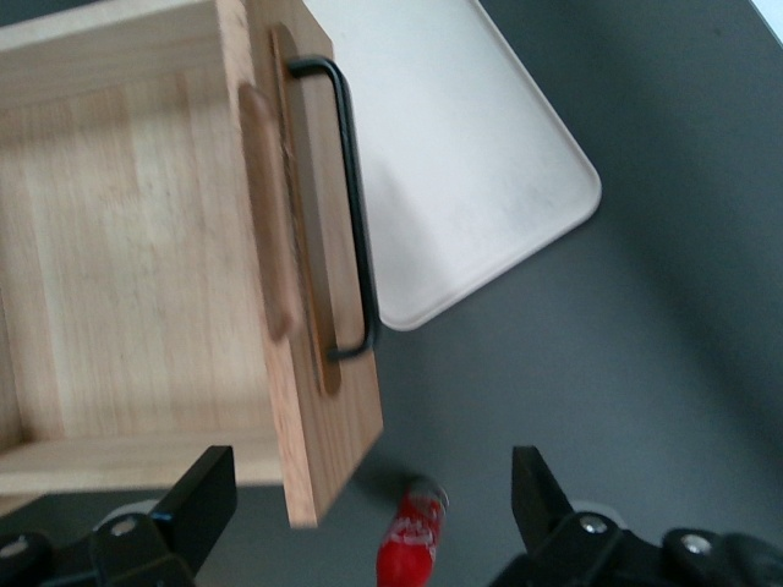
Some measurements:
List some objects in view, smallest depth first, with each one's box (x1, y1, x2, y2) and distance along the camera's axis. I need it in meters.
wooden drawer: [0, 0, 382, 525], 0.345 m
red soda bottle: [377, 479, 448, 587], 0.423 m
white tray: [306, 0, 601, 330], 0.499 m

